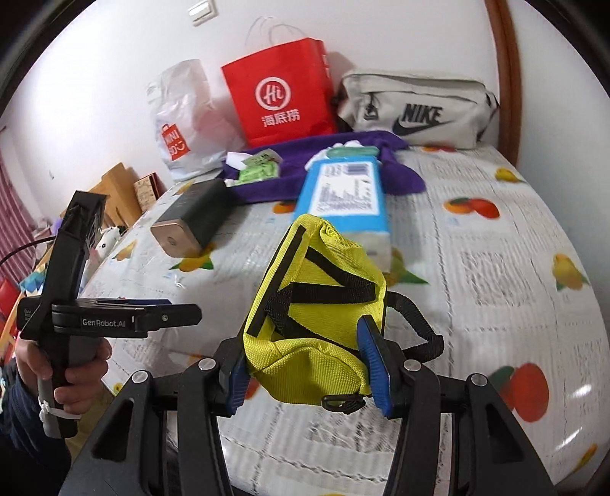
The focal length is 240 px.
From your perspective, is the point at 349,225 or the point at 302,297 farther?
the point at 349,225

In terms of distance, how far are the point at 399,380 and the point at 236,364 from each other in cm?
5.8

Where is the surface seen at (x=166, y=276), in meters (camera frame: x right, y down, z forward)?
(-0.208, 0.024, 0.295)

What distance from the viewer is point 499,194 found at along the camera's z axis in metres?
0.268

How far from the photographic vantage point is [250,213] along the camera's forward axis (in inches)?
14.11

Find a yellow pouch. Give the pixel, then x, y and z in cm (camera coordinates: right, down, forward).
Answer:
[316, 305], at (0.3, 2.6, 13.0)

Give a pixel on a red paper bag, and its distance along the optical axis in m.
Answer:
(278, 95), 0.438 m

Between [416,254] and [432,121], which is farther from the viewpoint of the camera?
[432,121]

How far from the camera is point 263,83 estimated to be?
42.0 centimetres

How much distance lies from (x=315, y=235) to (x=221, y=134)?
1.742ft

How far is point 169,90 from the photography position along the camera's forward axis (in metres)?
0.385

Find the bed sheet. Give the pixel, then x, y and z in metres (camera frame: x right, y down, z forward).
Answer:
(495, 267), at (0.193, 0.008, 0.189)

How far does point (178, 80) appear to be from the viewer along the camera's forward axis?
0.373 metres

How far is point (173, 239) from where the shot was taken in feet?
0.967

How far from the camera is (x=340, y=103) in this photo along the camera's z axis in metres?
0.474

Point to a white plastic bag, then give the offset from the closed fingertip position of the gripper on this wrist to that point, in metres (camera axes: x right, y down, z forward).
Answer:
(183,118), offset (-0.310, -0.379, 0.305)

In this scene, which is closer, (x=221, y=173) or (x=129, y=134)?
(x=221, y=173)

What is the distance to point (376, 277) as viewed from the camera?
144 millimetres

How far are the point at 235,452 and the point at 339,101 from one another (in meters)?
0.653

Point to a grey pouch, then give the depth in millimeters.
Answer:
[415,107], 372 millimeters

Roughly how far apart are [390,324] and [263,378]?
0.129 meters

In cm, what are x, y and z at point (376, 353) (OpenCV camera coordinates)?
(2.6, 3.7, 8.4)
